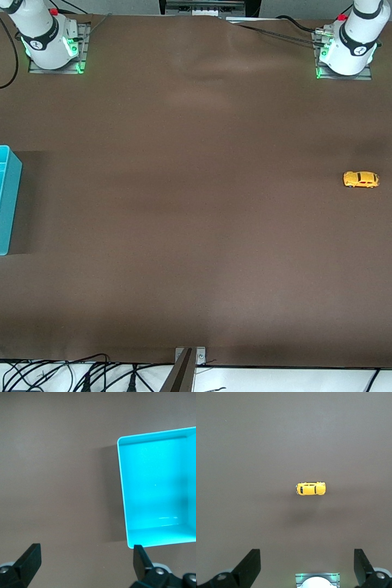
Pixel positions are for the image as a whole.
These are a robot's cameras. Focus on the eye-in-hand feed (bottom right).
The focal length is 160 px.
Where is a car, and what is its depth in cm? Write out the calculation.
Position in the image: (310, 488)
Edge pixels: (296, 488), (325, 488)
Apparent span = 325 − 296 = 29 px
True span ≈ 10.8 cm
Distance = focal length × true span / apparent span = 160 × 10.8 / 29 = 59.6 cm
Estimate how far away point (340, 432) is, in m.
0.556
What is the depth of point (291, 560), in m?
0.680
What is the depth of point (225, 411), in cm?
54.1
